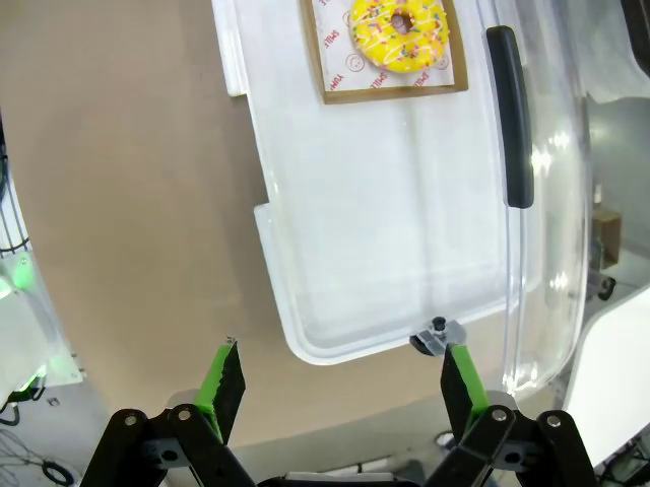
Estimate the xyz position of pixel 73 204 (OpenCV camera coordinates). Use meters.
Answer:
(-0.251, -0.048, 0.304)

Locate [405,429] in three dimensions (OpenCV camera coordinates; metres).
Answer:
(0.369, 0.825, 1.551)

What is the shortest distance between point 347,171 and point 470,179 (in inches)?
5.31

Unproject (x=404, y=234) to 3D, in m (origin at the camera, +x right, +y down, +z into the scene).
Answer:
(0.080, -0.018, 0.369)

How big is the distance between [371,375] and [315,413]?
85mm

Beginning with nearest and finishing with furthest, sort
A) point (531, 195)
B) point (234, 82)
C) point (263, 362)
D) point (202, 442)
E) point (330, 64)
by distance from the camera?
point (202, 442), point (531, 195), point (234, 82), point (330, 64), point (263, 362)

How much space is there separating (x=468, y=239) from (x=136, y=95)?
14.56 inches

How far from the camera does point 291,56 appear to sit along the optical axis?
0.974ft

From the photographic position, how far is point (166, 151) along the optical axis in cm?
30.9

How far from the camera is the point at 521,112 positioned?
148mm

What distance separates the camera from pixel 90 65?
0.878ft

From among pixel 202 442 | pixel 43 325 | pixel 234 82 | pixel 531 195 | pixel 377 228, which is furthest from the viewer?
pixel 43 325

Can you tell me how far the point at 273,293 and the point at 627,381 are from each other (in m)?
0.858

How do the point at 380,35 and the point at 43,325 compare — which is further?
the point at 43,325

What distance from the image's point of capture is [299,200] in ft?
1.112

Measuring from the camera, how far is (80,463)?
1388 millimetres

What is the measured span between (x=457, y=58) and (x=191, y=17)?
9.95 inches

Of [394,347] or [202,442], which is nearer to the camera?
[202,442]

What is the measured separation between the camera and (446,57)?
12.01 inches

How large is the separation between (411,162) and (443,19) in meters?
0.146

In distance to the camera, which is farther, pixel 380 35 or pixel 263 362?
pixel 263 362

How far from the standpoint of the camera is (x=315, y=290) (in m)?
0.369

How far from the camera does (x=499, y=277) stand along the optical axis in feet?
1.332
